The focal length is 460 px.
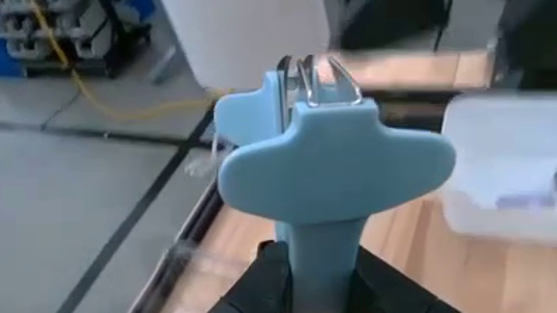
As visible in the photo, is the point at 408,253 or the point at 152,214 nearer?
the point at 408,253

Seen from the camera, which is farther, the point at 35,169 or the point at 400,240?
the point at 35,169

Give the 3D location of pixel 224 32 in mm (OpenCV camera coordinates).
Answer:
(-51, -115, 434)

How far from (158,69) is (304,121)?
9.484ft

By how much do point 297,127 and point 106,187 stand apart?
2220 millimetres

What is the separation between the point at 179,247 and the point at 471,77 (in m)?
0.461

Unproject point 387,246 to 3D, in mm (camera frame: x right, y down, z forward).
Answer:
(118, 98, 489)

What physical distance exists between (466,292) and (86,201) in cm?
199.0

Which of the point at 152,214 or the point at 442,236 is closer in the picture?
the point at 442,236

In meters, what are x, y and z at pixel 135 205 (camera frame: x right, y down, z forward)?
(-0.626, 0.217, 1.982)

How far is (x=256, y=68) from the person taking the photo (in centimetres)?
45.6

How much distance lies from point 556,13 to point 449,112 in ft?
1.354

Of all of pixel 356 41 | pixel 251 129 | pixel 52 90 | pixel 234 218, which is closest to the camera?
pixel 251 129

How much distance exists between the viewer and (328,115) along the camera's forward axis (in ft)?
0.243

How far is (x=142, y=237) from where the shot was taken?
5.969ft

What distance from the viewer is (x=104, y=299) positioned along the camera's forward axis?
1.637 meters

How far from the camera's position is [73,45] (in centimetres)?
295.9

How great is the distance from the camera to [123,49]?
3.081m

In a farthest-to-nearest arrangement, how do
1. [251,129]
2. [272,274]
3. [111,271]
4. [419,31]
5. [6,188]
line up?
[6,188]
[111,271]
[419,31]
[251,129]
[272,274]

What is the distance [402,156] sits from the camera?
0.080 meters

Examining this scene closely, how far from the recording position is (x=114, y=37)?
302.4cm

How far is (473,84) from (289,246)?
61.5 centimetres

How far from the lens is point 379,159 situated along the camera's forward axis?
0.256 ft
